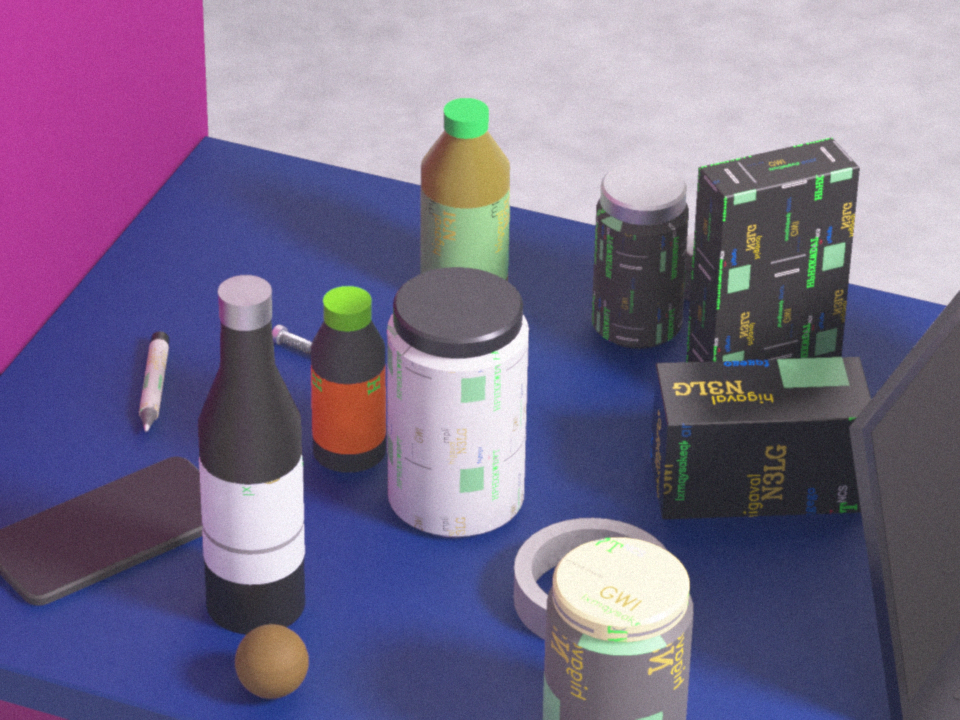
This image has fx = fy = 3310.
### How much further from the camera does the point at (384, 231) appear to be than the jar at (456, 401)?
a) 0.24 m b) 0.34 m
b

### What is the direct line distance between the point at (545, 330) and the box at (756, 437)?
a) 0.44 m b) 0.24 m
b

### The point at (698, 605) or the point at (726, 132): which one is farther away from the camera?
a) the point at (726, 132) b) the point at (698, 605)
a

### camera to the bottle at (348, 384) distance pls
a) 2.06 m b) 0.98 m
a

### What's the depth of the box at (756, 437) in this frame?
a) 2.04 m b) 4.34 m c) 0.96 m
a

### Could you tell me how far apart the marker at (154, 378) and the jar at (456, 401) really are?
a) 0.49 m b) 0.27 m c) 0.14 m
b

